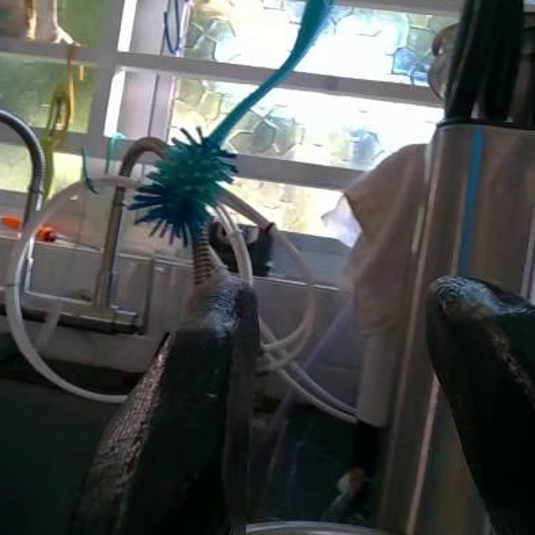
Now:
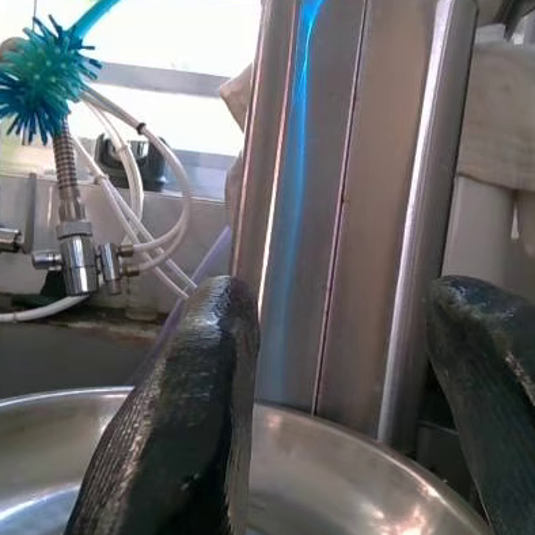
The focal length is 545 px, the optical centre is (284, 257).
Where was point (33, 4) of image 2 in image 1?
[153, 98]
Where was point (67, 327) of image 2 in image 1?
hidden
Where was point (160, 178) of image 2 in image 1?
[268, 263]
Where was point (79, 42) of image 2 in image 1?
[221, 151]
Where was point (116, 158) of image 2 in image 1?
[225, 241]
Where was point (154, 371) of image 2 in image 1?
on the gripper
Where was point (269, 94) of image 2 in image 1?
[442, 232]
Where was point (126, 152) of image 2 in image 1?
[237, 238]
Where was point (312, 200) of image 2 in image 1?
hidden
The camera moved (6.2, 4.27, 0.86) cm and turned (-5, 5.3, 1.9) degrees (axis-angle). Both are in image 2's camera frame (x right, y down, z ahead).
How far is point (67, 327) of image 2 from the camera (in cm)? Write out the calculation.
Same point in image 1: hidden, so can't triangulate
Depth by eye: about 52.2 cm
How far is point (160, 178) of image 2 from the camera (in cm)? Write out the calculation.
Same point in image 1: (268, 263)
Lens distortion: small
Corrected for the turn = (268, 263) rotated by (5, -5.3, -1.9) degrees = (217, 217)
Disparity in x = 217 - 160 = 57 px
Pixels from centre = 217 - 284 = -67 px
Depth = (focal length * move right - pixels from centre * move ahead) / disparity = (545 * 6.2 - (-67) * 0.86) / 57 = (3379 - (-57.62)) / 57 = 3436.62 / 57 = 60.3 cm
